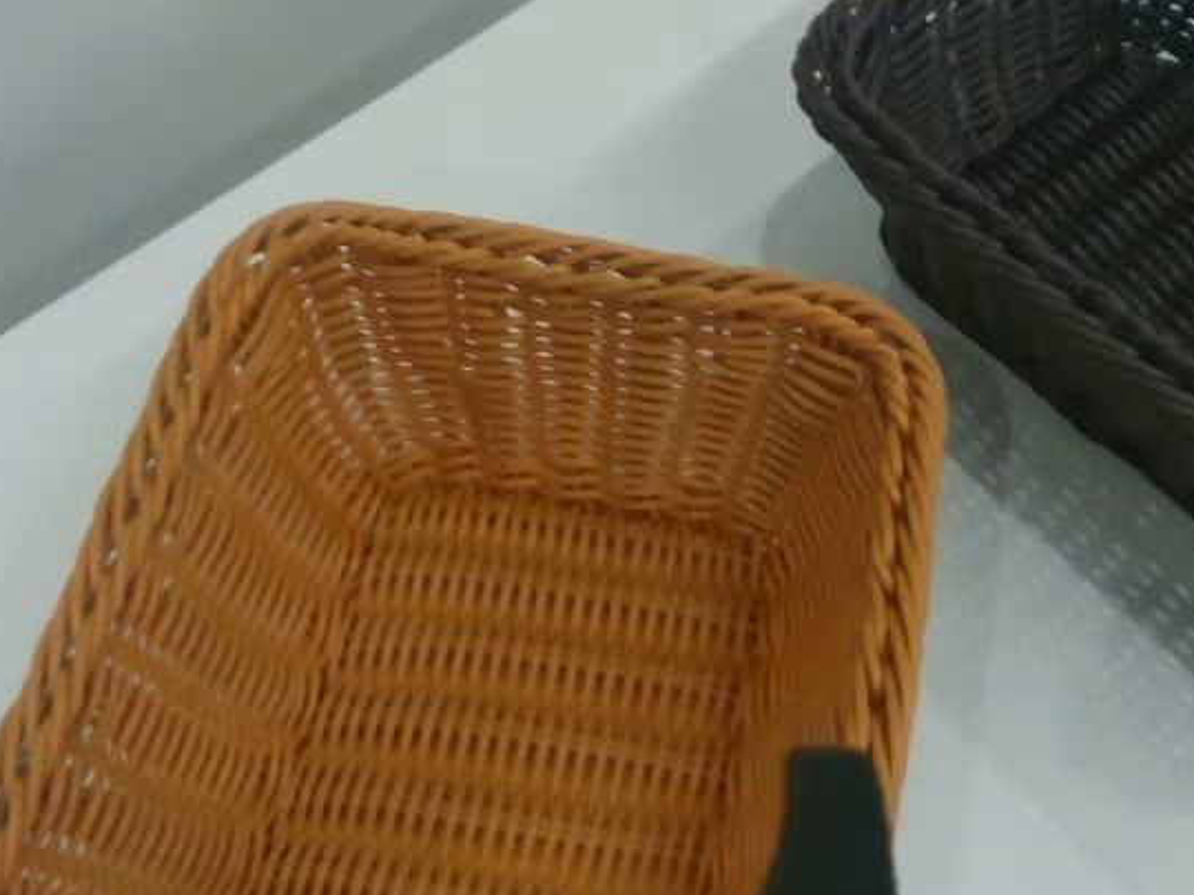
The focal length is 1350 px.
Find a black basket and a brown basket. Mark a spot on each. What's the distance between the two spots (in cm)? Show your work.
Black basket: pixel (1148, 242), depth ≈ 45.2 cm
Brown basket: pixel (506, 707), depth ≈ 38.1 cm
Difference in the image plane ≈ 25.1 cm
Depth difference = 45.2 − 38.1 = 7.1 cm
Straight-line distance = √(difference in the image plane² + depth difference²) = √(25.1² + 7.1²) = 26.1 cm
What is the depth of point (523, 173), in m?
0.47
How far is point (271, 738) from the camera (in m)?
0.37
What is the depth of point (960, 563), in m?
0.41
